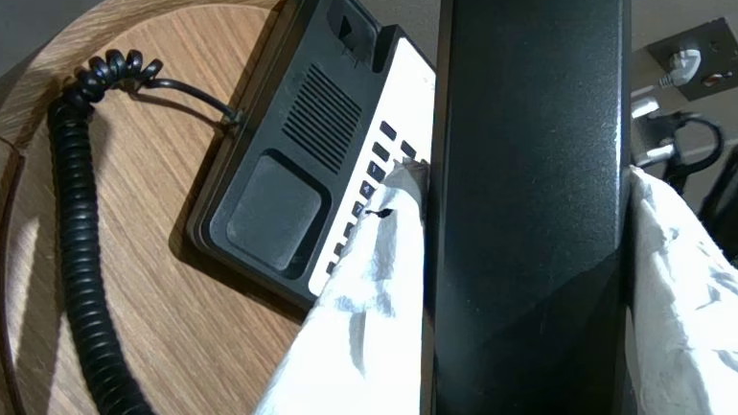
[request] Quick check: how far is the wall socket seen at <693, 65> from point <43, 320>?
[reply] 25.9 inches
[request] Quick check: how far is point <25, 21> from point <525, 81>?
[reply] 23.0 inches
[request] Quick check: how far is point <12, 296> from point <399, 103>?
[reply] 10.2 inches
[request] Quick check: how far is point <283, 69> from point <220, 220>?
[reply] 3.9 inches
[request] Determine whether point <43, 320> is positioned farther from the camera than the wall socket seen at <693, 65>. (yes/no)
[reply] No
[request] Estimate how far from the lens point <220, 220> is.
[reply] 13.6 inches
